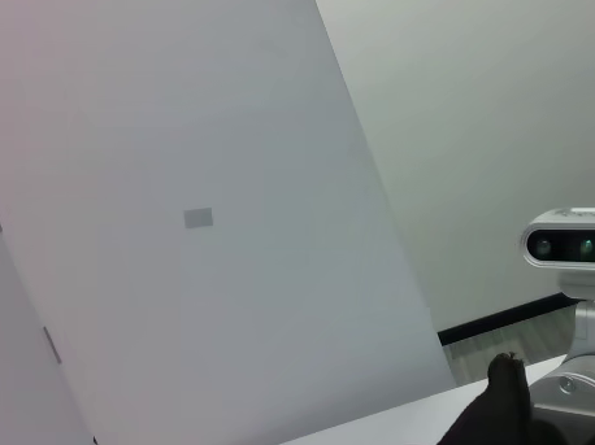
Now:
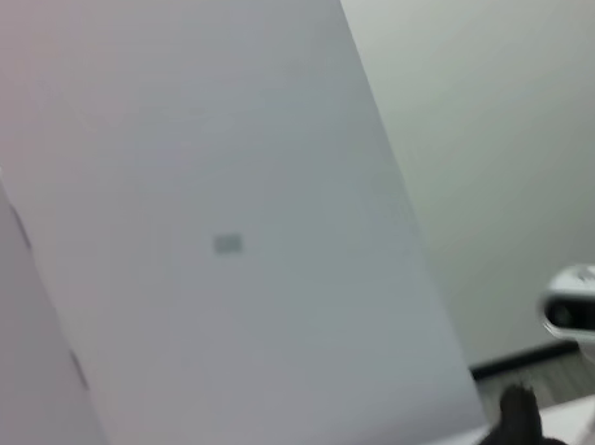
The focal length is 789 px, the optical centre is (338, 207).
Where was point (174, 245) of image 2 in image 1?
[144, 220]
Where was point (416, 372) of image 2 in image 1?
[385, 339]
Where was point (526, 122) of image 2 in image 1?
[494, 91]
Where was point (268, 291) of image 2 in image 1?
[238, 263]
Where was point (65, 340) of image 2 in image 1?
[38, 316]
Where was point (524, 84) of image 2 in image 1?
[491, 53]
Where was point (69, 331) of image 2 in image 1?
[41, 307]
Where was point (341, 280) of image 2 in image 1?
[310, 252]
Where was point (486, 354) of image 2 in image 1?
[455, 321]
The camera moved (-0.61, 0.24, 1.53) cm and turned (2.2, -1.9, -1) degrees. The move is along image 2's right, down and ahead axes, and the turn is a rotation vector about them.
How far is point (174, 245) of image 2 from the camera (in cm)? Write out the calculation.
Match in image 1: (144, 220)
Lens distortion: small
With the camera's turn undone = (144, 220) rotated by (-2.2, 1.9, 1) degrees = (171, 247)
Disparity in x = 171 − 174 = -3 px, too small to triangulate
Estimated depth ≈ 85.3 cm
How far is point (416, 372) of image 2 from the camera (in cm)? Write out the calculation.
Match in image 1: (385, 339)
Lens distortion: small
With the camera's turn undone = (385, 339) rotated by (-2.2, 1.9, 1) degrees = (409, 372)
Disparity in x = 409 − 416 = -7 px, too small to triangulate
Estimated depth ≈ 86.4 cm
